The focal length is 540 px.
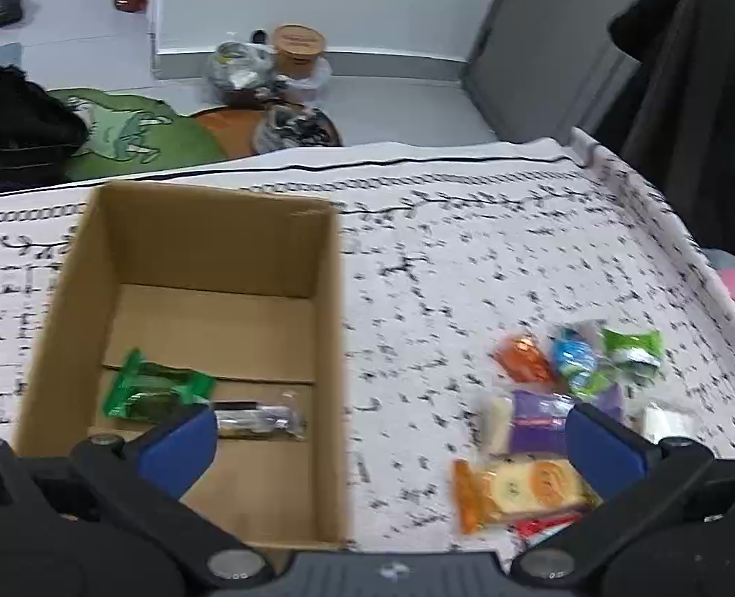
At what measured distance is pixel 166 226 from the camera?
0.32 m

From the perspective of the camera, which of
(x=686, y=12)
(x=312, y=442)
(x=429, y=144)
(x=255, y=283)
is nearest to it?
(x=312, y=442)

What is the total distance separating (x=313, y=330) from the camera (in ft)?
1.21

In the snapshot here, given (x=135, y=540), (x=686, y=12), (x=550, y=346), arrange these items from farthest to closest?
(x=686, y=12) > (x=550, y=346) > (x=135, y=540)

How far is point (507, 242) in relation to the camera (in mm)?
458

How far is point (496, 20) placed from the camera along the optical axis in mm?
1369

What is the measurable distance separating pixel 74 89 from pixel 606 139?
48.27 inches

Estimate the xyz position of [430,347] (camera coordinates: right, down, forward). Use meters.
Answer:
(0.046, 0.036, 0.389)

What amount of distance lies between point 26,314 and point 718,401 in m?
0.58

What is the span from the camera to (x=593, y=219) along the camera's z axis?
509 mm

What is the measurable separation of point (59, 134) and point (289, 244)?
2.810 ft

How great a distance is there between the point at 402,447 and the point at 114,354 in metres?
0.20

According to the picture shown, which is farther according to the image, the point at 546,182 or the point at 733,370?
the point at 546,182

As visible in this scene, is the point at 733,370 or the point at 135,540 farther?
the point at 733,370

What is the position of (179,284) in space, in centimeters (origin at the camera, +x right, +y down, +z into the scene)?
(-13.4, -0.9, 36.4)

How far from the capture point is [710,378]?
1.375ft

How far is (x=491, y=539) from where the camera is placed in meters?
0.31

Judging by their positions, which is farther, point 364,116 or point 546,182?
point 364,116

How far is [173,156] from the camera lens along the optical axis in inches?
42.10

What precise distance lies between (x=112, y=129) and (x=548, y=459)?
1.14 metres

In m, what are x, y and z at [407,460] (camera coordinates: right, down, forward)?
(0.026, 0.106, 0.336)

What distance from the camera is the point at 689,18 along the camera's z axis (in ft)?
1.49

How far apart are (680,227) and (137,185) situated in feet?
1.58
